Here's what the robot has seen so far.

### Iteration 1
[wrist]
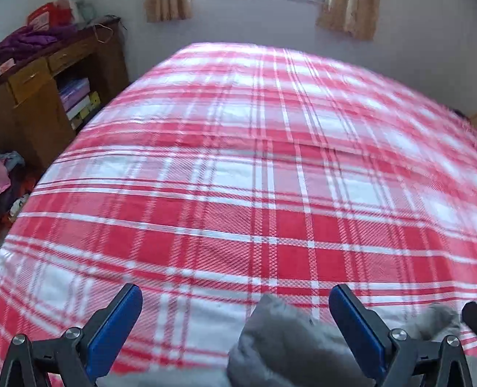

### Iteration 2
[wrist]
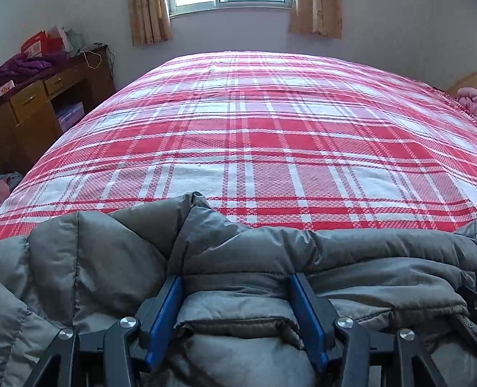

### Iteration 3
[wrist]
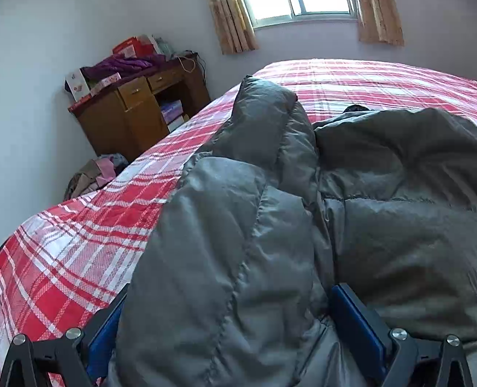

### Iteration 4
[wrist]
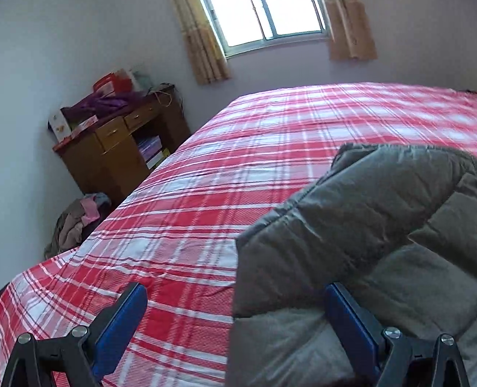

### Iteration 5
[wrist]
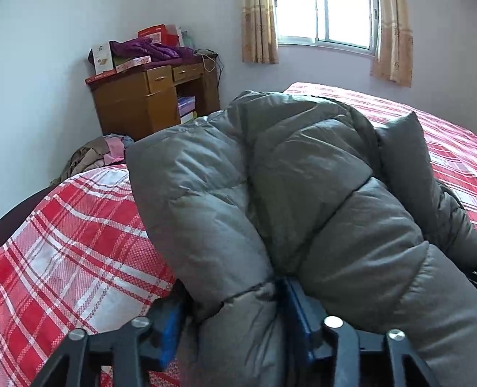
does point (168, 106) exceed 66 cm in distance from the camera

yes

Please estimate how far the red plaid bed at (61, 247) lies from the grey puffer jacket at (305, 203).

26.7 cm

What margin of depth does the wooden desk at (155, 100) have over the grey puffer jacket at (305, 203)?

118.1 cm

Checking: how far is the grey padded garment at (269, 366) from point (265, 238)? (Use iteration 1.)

11.8 cm

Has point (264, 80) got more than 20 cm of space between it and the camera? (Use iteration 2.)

yes

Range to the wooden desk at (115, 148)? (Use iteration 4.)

135.6 cm

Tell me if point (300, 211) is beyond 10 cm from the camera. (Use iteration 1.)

yes

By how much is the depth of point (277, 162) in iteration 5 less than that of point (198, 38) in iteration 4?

147.2 cm

